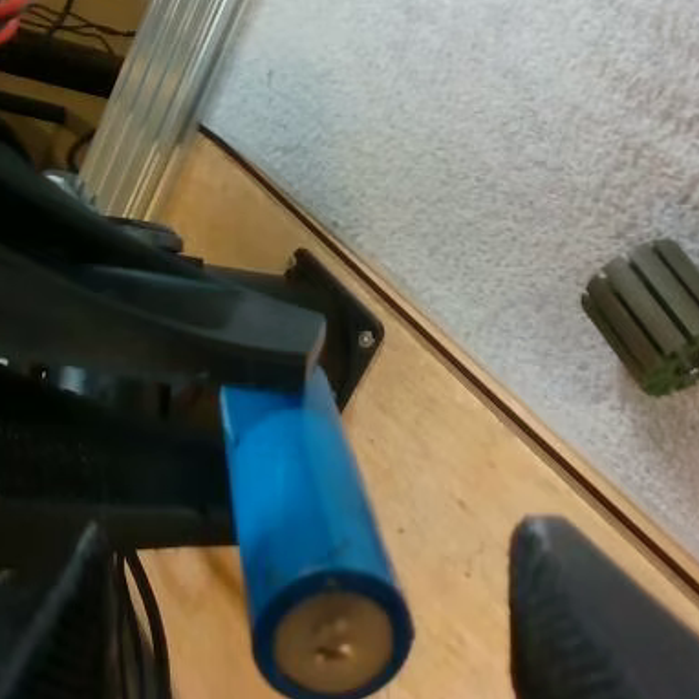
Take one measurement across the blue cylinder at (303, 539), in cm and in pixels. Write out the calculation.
Actual span ≈ 1.7 cm
Endpoints: (241, 552), (375, 526)
Span in the image = √((375 − 241)² + (552 − 526)²) = 136 px
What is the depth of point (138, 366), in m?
0.162
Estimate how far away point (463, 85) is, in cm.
50.8
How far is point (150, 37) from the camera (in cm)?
69.2
